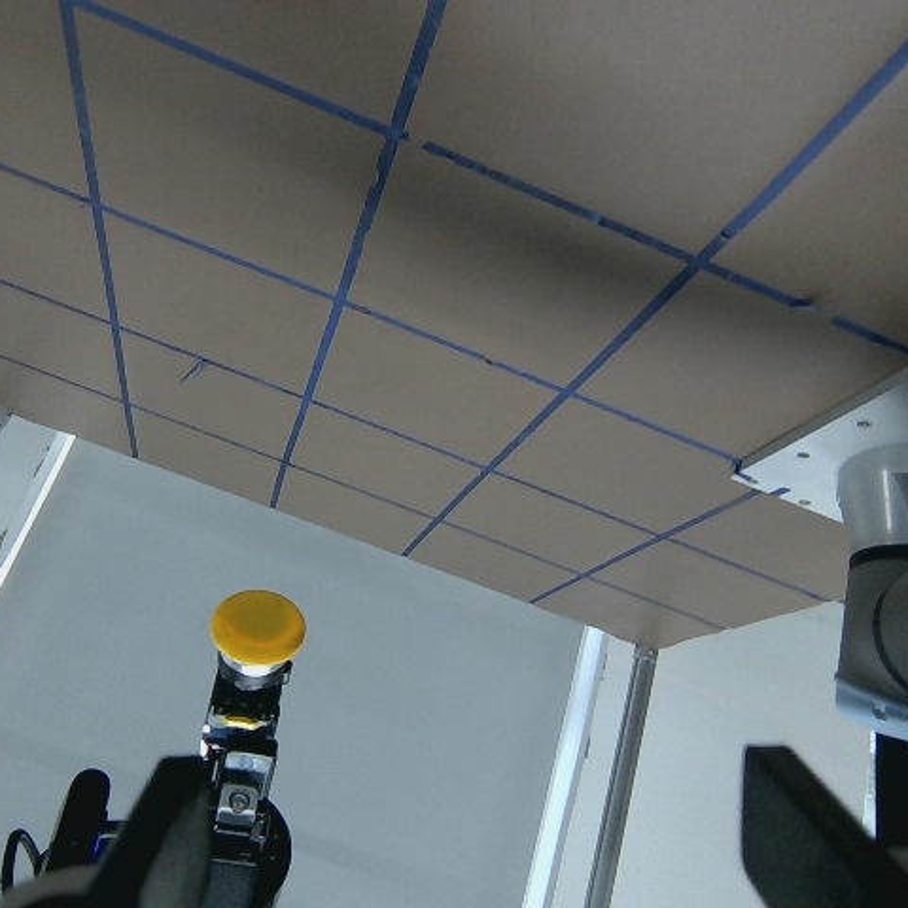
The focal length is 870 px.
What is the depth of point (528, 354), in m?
0.823
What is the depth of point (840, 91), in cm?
48.7
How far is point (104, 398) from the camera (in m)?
1.252
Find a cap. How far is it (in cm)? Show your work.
Pixel: (256, 623)
Opposite edges: (210, 628), (305, 628)
Span in the image = 305 - 210 = 95 px
Real span ≈ 4.5 cm
Depth = focal length · real span / span in the image = 870 · 4.5 / 95 = 41.2 cm
